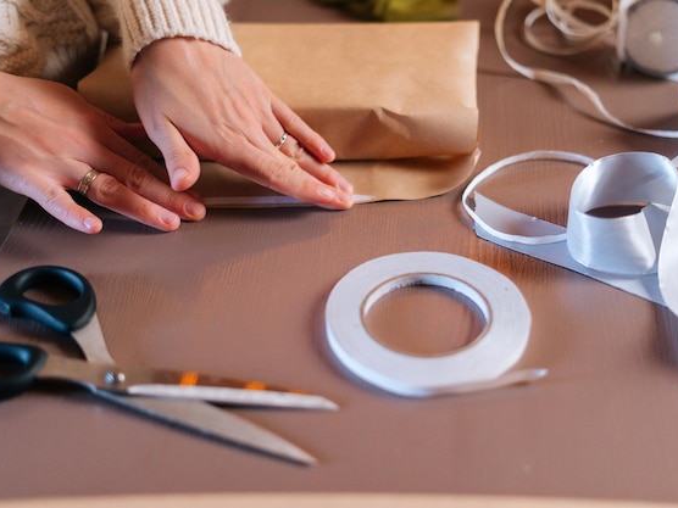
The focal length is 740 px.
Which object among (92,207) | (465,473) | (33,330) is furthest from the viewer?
(92,207)

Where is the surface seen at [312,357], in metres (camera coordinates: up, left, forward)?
(-0.07, 0.02, 0.51)

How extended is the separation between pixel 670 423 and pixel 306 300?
0.26 m

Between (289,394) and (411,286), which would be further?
(411,286)

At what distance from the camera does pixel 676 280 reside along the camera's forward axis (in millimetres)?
527

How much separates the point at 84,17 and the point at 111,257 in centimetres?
30

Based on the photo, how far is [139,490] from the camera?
0.43 m

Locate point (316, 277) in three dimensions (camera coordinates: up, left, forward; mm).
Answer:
(-18, 17, 571)

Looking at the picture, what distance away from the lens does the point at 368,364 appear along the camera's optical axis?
1.57ft

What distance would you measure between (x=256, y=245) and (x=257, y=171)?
67 millimetres

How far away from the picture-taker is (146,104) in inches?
25.4

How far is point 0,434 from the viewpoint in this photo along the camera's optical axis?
1.53 ft

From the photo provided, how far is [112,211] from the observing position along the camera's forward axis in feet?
2.11

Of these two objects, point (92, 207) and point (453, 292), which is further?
point (92, 207)

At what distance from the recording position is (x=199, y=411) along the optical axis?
0.46 m

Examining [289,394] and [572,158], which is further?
[572,158]

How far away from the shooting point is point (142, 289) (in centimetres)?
57

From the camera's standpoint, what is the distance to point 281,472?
43 cm

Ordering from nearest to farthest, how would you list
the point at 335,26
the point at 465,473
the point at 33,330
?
the point at 465,473 < the point at 33,330 < the point at 335,26

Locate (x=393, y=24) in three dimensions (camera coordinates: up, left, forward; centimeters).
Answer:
(25, -6, 79)

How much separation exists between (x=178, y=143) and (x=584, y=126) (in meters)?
0.39

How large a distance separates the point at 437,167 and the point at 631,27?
0.28m

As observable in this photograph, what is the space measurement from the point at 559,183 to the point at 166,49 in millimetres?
369
